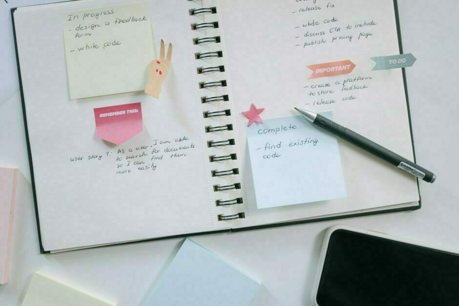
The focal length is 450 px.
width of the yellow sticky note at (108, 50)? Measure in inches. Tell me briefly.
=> roughly 3in
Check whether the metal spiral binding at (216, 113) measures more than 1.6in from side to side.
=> Nope.
